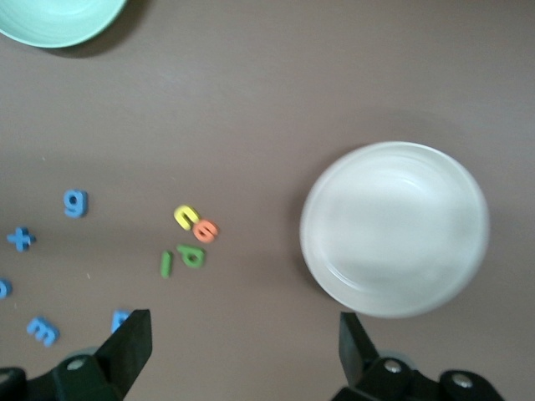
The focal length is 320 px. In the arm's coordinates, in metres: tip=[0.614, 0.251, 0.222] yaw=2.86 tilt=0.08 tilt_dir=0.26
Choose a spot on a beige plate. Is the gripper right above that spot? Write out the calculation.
Beige plate: pixel (394, 226)
Going straight down, the gripper lands at: (271, 222)
Offset right in the picture ≈ 0.144 m
Offset up in the picture ≈ -0.003 m
Picture right, in the arm's axes = (cos(yaw), sin(yaw)) = (cos(2.86), sin(2.86)) = (-0.961, 0.278)
Picture up, in the arm's axes = (-sin(yaw), cos(yaw)) = (-0.278, -0.961)
Move = offset right × picture right + offset up × picture up = 0.144 × (-0.961, 0.278) + (-0.003) × (-0.278, -0.961) = (-0.138, 0.043) m
Goal = tip + move = (0.614, 0.251) + (-0.138, 0.043) = (0.476, 0.294) m
Length of the move = √((-0.138)² + 0.043²) = 0.145 m
Lined up (within 0.02 m)? 0.145 ≥ 0.02, so no
